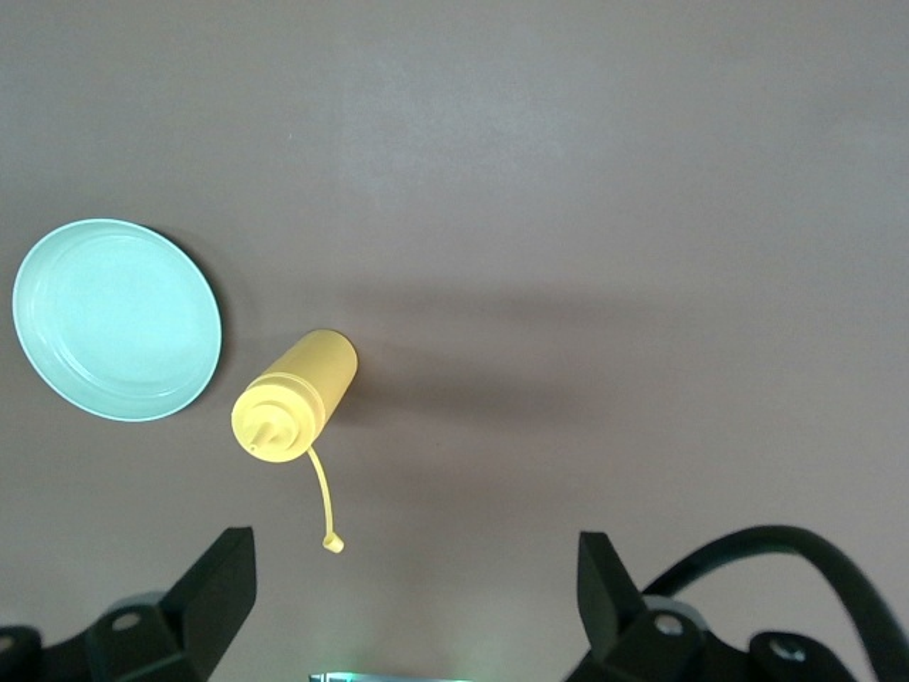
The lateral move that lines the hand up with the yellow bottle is 11.1cm left.
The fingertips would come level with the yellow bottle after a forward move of 22.2cm.
